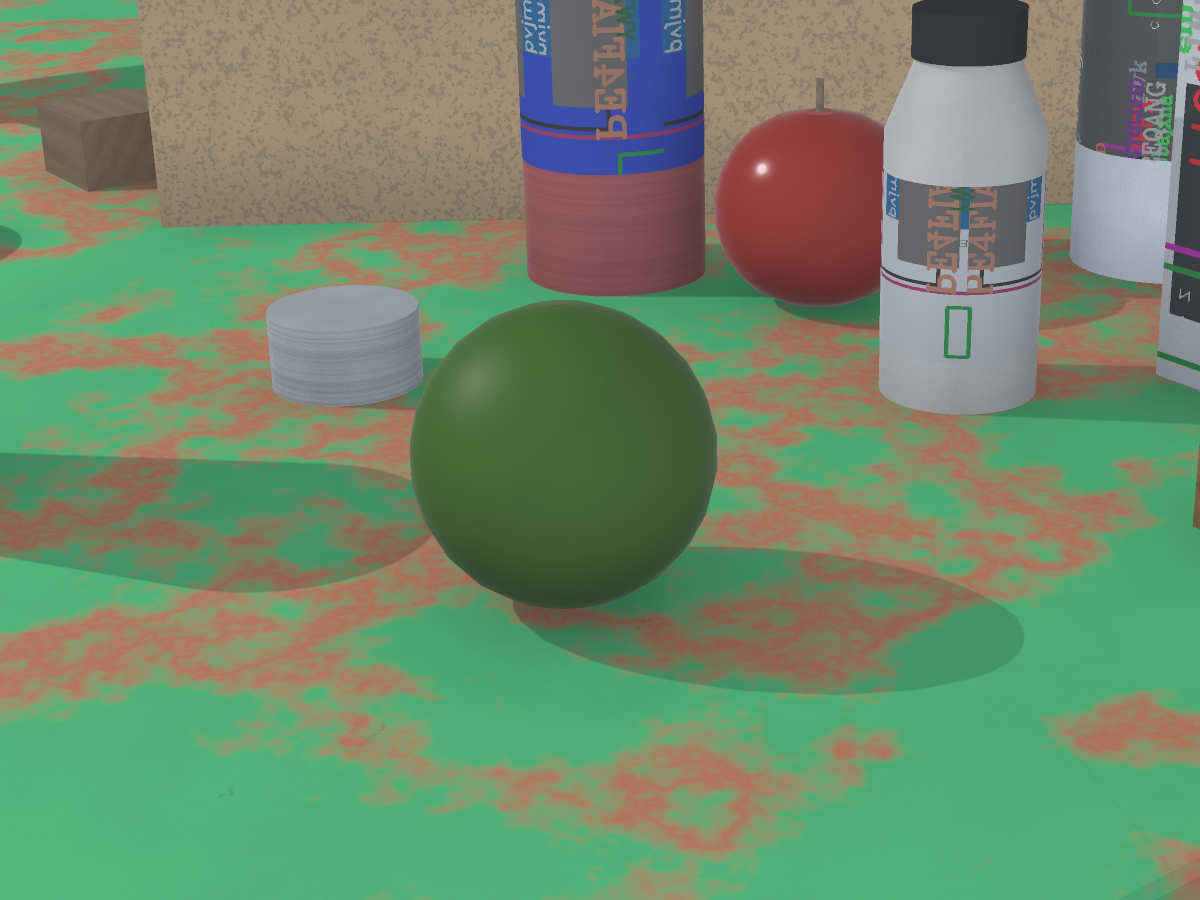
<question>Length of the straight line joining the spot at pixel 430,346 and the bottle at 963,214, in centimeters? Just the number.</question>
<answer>17.3</answer>
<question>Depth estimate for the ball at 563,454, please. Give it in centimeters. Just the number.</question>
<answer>41.5</answer>
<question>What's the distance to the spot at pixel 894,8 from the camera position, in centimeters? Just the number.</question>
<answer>73.2</answer>
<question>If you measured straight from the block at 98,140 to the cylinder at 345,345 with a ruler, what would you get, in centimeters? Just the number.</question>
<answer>28.7</answer>
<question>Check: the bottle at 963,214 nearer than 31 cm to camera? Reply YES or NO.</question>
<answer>NO.</answer>
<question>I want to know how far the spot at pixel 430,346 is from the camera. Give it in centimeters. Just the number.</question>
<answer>62.6</answer>
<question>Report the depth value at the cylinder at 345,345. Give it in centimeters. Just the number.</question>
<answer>57.2</answer>
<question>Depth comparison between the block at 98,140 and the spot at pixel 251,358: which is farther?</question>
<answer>block at 98,140</answer>
